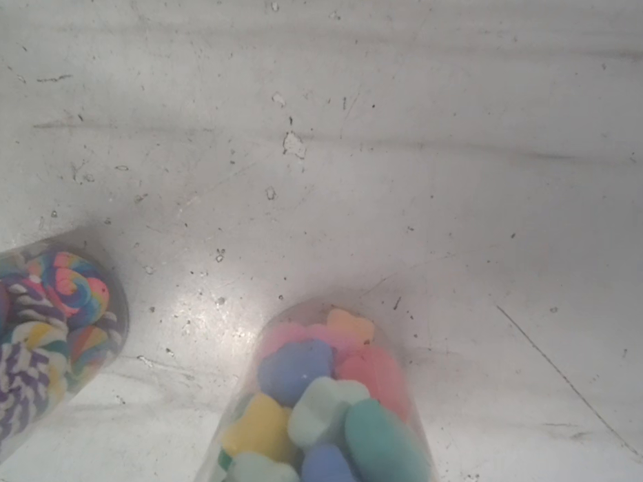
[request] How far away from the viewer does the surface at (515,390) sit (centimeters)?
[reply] 18.3
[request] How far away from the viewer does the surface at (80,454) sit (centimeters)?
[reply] 19.5
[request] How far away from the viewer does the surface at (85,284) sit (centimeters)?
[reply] 16.3
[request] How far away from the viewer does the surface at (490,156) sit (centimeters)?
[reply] 17.0
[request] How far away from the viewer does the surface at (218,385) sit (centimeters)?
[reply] 18.8
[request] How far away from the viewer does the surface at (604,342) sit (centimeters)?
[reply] 17.9
